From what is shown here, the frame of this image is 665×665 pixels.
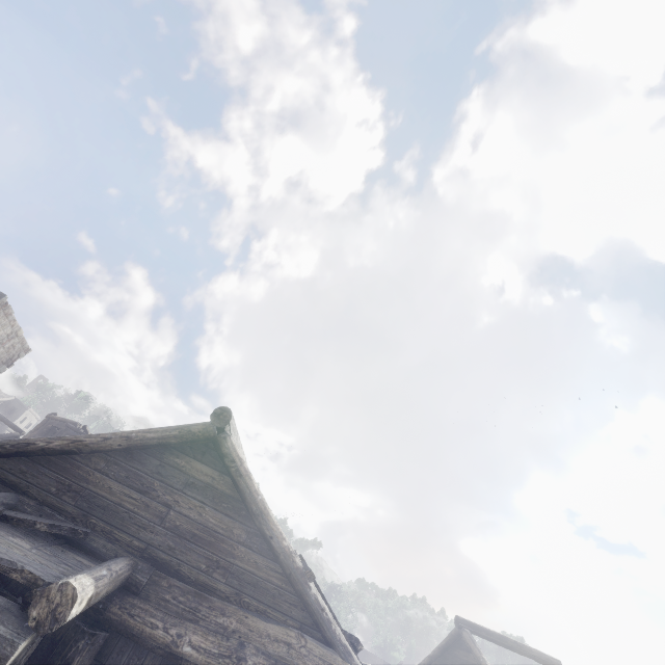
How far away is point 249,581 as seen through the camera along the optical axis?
19.3 ft

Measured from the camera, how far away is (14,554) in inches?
158

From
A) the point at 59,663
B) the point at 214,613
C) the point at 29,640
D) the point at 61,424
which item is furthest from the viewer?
the point at 61,424

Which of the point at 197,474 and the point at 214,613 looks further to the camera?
the point at 197,474

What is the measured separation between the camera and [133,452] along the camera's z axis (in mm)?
6488

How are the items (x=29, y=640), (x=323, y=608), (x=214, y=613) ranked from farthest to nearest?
(x=323, y=608) → (x=214, y=613) → (x=29, y=640)

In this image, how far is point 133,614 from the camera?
5141 mm

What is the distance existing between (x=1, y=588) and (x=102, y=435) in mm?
2380

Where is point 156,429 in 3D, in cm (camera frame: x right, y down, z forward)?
(-352, 194, 664)

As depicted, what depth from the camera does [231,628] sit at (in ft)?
17.7

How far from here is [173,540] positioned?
19.4 feet

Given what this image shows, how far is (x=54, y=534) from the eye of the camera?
545 cm

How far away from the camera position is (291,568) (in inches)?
237

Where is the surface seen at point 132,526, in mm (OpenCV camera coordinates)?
(-3551, 3440, 5902)

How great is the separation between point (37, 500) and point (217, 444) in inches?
119

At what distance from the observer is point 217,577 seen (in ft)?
19.0

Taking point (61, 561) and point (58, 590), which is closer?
point (58, 590)

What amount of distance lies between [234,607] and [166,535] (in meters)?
1.68

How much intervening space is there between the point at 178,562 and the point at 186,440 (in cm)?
207

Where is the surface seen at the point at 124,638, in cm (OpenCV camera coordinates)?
(-315, 463, 503)

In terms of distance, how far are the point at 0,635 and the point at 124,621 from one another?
2.29 m

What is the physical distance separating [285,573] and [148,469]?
322cm

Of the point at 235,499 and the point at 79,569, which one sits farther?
the point at 235,499
